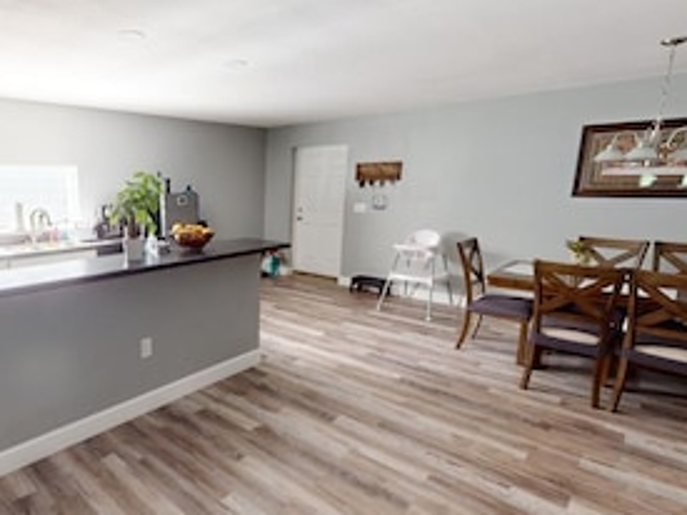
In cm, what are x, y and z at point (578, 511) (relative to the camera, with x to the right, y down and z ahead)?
(87, 112, 243)

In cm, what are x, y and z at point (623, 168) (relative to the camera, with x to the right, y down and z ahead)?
(209, -76, 507)

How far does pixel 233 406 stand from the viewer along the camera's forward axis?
2.69 metres

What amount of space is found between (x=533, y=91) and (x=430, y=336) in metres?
2.56

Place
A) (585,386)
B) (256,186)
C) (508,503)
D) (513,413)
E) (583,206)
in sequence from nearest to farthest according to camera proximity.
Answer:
1. (508,503)
2. (513,413)
3. (585,386)
4. (583,206)
5. (256,186)

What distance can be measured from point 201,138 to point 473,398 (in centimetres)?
427

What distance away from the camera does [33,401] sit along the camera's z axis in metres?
1.78

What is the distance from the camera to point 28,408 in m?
1.76

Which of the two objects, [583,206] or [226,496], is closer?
[226,496]

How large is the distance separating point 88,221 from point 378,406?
11.3ft

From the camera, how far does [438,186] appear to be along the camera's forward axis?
225 inches

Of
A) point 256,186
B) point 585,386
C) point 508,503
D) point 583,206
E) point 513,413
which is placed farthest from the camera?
point 256,186

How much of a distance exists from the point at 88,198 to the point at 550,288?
13.4 feet

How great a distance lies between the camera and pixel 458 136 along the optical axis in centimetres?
557

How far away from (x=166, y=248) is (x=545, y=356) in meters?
3.20

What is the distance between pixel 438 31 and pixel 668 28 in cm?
128

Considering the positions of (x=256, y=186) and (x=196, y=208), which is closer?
(x=196, y=208)

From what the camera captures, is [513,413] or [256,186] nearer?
[513,413]

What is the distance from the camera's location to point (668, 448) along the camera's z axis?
10.3 ft

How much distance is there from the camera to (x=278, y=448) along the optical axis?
2360 millimetres

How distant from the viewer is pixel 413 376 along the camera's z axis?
3.59 meters

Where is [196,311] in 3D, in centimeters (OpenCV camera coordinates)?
(-103, 36, 272)

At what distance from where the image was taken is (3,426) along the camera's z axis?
1.65 metres
